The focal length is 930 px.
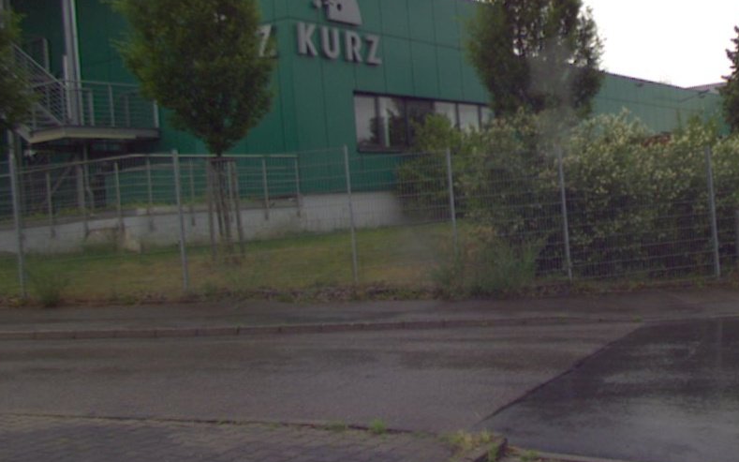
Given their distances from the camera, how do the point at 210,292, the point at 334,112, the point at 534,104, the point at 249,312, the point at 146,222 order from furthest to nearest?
1. the point at 334,112
2. the point at 146,222
3. the point at 534,104
4. the point at 210,292
5. the point at 249,312

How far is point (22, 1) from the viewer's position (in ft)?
94.0

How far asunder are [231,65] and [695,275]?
837 centimetres

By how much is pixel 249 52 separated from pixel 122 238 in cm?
515

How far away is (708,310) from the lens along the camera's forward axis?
40.5ft

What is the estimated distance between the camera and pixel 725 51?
2265 centimetres

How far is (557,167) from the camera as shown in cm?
1434

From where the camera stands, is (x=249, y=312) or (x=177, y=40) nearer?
(x=249, y=312)

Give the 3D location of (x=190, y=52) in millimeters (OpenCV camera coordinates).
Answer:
(-2924, -2889, 16079)

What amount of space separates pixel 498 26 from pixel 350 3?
7.61 meters

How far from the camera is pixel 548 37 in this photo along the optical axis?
1644 cm

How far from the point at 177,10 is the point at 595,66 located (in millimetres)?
7516

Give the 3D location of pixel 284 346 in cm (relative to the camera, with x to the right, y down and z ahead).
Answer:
(-94, 127, 1102)

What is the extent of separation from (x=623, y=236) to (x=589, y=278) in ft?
3.00

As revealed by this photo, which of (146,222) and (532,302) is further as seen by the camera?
(146,222)

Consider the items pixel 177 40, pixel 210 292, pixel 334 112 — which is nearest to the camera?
pixel 210 292

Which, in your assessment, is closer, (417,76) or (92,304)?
(92,304)

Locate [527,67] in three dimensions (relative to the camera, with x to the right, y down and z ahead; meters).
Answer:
(3.02, -3.03, 17.48)

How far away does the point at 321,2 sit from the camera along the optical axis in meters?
23.2

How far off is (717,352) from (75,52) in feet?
58.6

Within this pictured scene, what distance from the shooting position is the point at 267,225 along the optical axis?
70.7ft

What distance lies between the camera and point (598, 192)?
14468mm

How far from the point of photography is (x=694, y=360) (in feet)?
48.0
